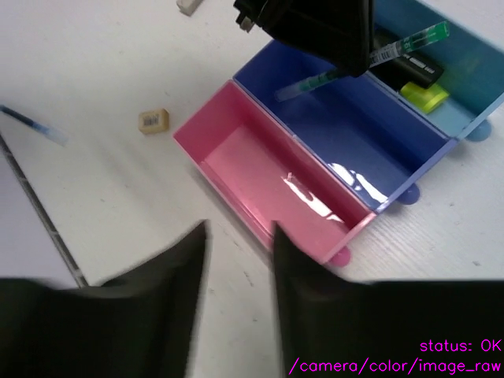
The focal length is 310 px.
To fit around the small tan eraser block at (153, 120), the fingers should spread 2.5 cm.
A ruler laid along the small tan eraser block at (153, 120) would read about 3.5 cm.
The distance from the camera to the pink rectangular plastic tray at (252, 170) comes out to 31.7 cm.
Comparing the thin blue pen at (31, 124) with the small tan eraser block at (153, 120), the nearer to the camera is the small tan eraser block.
